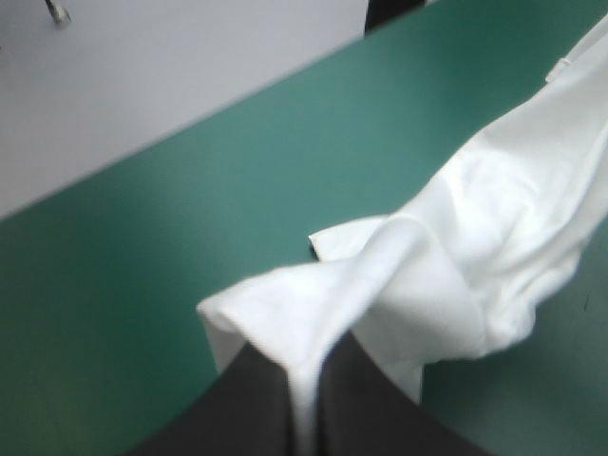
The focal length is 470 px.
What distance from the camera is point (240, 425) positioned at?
0.215ft

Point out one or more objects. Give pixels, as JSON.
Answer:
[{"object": "cloth", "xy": [446, 266]}]

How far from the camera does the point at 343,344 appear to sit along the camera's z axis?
0.300 ft

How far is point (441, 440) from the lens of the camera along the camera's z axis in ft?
0.201

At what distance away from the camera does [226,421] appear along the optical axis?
67 millimetres

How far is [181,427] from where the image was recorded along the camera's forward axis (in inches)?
2.62

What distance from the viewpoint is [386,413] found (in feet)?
0.226
